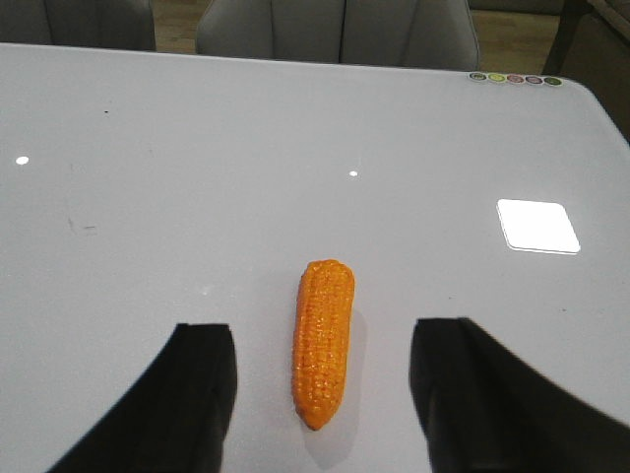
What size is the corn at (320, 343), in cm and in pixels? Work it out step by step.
Real span ≈ 13.0 cm
Edges: (313, 428), (328, 260)
Span in the image = √((328 - 313)² + (428 - 260)²) = 169 px
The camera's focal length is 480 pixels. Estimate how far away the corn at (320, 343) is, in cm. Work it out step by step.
Distance = focal length × real span / span in the image = 480 × 13.0 / 169 = 36.9 cm
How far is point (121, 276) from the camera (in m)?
0.43
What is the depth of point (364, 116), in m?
0.65
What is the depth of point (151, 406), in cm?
8.4
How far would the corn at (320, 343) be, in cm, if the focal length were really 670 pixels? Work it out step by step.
Distance = focal length × real span / span in the image = 670 × 13.0 / 169 = 51.5 cm
